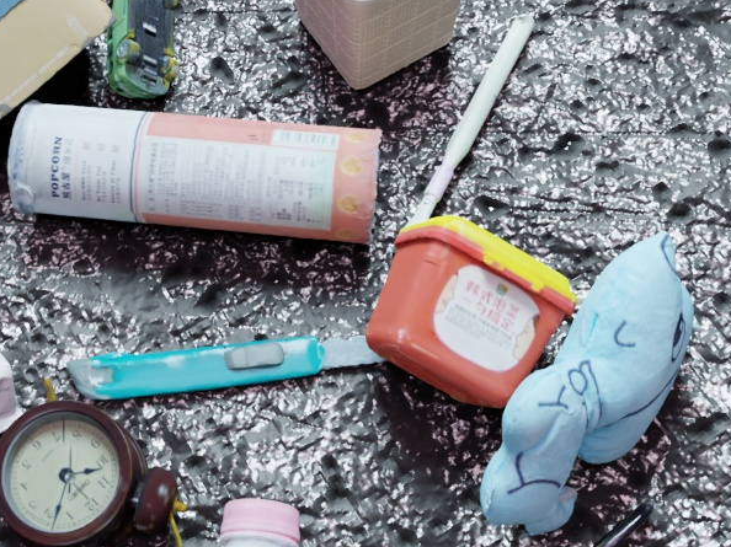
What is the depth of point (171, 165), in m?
0.64
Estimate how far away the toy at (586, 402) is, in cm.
58.2
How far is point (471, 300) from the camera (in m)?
0.57
